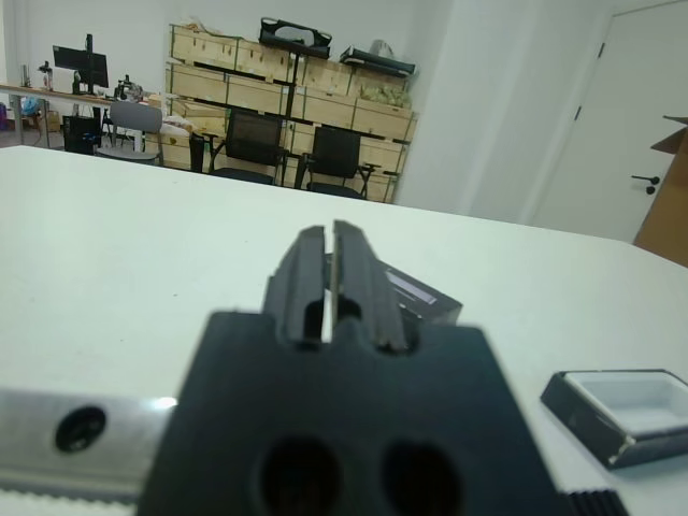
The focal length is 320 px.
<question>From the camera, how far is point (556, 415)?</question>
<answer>7.2 inches</answer>
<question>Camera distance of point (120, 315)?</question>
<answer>7.8 inches</answer>
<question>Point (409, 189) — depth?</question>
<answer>110.2 inches</answer>
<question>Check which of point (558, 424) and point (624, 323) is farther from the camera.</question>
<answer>Point (624, 323)</answer>
